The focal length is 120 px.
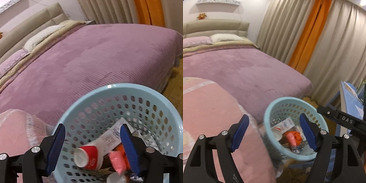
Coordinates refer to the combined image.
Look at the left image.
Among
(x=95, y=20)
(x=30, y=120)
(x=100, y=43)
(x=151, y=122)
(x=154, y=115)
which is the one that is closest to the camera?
(x=154, y=115)

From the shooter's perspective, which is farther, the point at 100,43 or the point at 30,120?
the point at 100,43

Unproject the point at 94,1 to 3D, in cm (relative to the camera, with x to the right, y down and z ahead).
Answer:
(4.3, -163.8, 169.3)

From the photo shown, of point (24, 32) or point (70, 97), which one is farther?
point (24, 32)

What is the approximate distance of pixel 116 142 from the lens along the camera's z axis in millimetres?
282

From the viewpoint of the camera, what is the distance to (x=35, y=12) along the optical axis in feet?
5.580

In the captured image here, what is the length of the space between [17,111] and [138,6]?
1757mm

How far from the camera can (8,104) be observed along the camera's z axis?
0.873 metres

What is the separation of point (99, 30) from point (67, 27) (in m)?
0.607

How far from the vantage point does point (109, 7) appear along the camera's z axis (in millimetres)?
1573

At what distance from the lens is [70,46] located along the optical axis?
1138mm

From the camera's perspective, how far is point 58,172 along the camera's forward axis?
178 millimetres

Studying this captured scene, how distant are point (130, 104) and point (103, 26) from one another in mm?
1247

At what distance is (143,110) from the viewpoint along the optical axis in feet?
0.884

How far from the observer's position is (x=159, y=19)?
3.700ft

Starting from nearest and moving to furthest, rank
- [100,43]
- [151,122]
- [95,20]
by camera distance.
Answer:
[151,122] < [100,43] < [95,20]

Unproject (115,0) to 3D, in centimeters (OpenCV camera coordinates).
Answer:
(34.9, -139.2, 137.8)

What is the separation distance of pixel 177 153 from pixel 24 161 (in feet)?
0.648

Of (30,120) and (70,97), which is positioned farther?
(70,97)

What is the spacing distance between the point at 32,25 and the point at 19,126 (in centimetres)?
206.0

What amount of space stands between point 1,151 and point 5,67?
1495 mm

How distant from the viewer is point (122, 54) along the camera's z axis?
0.674m

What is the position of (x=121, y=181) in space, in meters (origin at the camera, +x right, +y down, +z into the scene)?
(0.077, 0.230, 0.232)
